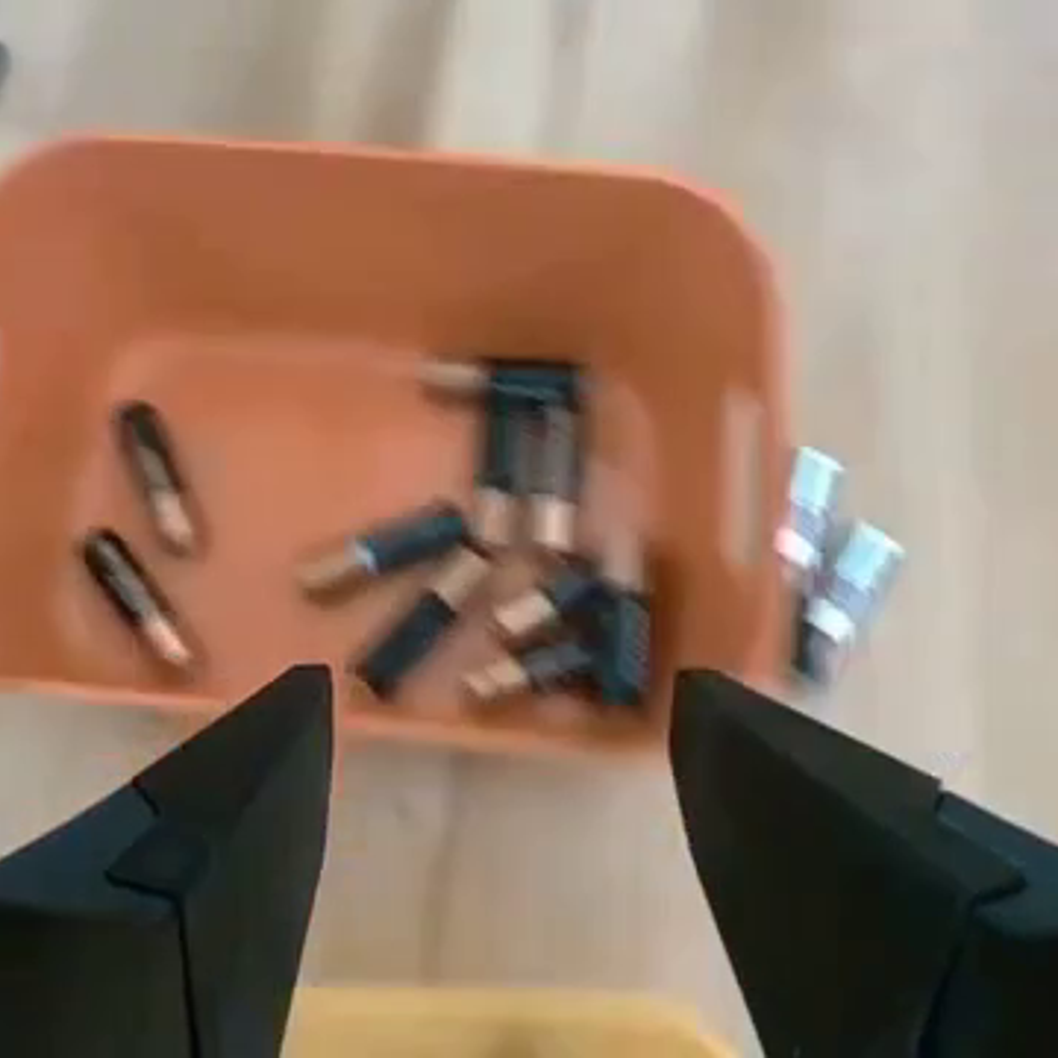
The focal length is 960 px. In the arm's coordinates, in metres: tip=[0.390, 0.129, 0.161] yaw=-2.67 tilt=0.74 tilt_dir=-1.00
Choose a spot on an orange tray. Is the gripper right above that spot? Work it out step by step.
Orange tray: at (36, 295)
Spot straight below the gripper: (513, 819)
Gap right in the image ≈ -0.125 m
Gap up in the image ≈ 0.133 m
Image right, in the arm's axes = (cos(yaw), sin(yaw)) = (cos(-2.67), sin(-2.67)) = (-0.891, -0.454)
Image up, in the arm's axes = (-sin(yaw), cos(yaw)) = (0.454, -0.891)
Move = gap right · image right + gap up · image up = -0.125 · (-0.891, -0.454) + 0.133 · (0.454, -0.891) = (0.172, -0.062) m
Goal = tip + move = (0.390, 0.129) + (0.172, -0.062) = (0.562, 0.067) m
Length of the move = √(0.172² + (-0.062)²) = 0.183 m
Lined up (within 0.02 m)? 0.183 ≥ 0.02, so no
